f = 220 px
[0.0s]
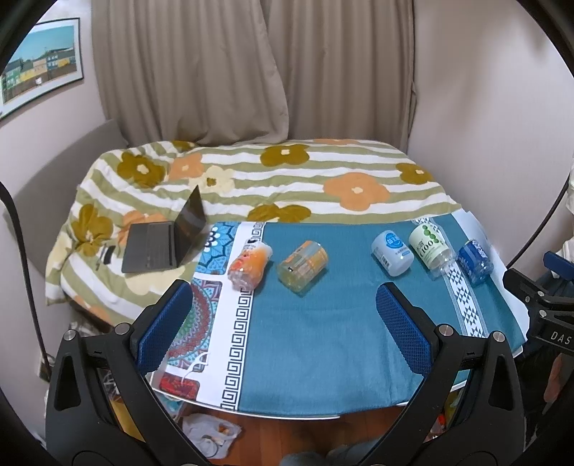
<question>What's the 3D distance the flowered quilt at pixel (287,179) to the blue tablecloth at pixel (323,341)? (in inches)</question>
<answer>30.7</answer>
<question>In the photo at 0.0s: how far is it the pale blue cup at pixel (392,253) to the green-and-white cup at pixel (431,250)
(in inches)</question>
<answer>3.7</answer>
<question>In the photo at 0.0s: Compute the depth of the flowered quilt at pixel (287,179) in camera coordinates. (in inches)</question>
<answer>38.9</answer>
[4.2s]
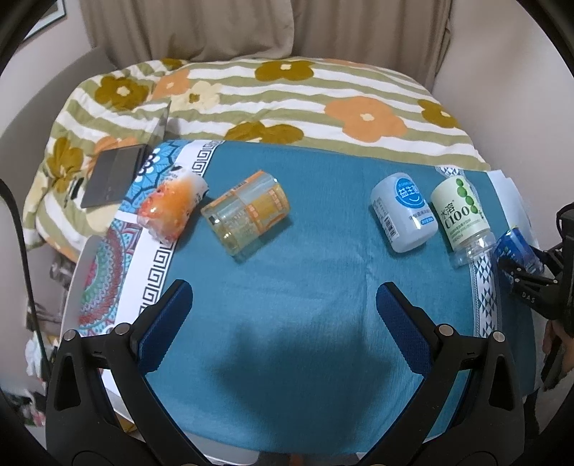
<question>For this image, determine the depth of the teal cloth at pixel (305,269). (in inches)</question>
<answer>9.1</answer>
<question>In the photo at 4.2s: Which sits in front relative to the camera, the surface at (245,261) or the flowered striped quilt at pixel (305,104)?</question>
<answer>surface at (245,261)</answer>
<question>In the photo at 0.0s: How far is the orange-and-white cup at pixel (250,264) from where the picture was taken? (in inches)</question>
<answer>14.2</answer>
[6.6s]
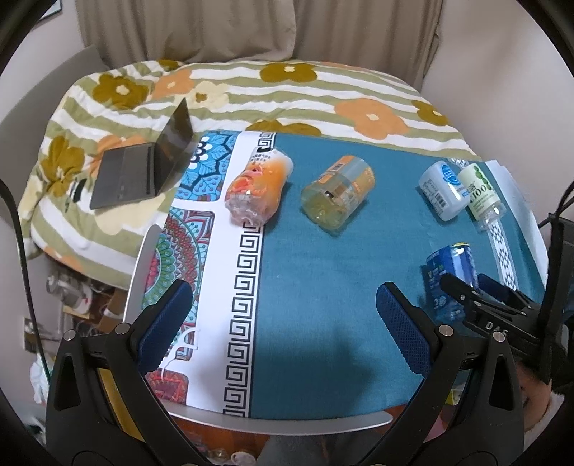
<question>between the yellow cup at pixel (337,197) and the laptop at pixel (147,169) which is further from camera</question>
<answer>laptop</answer>
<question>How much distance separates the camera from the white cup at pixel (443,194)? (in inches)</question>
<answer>9.8</answer>
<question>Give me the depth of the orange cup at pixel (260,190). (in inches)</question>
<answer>8.7</answer>
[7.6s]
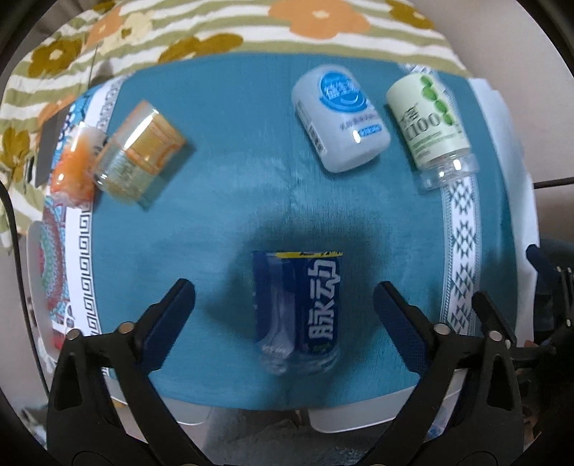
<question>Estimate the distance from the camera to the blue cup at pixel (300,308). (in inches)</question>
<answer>4.6</answer>
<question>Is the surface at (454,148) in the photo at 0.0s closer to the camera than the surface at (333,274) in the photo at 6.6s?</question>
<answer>Nope</answer>
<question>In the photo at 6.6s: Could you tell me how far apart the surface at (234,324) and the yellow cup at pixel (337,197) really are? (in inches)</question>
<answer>6.5</answer>
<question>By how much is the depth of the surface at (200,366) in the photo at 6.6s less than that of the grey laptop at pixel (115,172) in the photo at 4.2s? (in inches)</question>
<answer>14.9</answer>
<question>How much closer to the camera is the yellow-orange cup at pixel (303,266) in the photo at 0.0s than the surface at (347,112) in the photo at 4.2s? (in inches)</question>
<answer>12.4</answer>
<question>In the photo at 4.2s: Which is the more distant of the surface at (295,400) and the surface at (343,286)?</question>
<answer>surface at (343,286)</answer>
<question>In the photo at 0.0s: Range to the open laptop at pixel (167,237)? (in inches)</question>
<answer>30.4</answer>
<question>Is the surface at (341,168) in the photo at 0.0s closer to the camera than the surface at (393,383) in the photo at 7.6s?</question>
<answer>Nope</answer>
